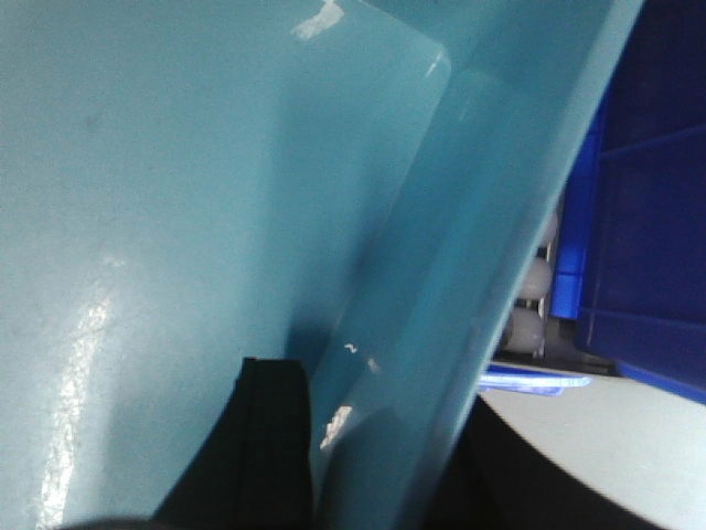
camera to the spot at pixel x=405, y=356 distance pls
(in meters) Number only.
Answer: 0.110
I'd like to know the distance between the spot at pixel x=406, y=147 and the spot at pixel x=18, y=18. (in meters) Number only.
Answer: 0.125
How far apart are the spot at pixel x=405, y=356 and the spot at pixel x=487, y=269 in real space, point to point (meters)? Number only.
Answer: 0.029
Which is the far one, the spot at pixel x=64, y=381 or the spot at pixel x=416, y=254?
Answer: spot at pixel x=64, y=381
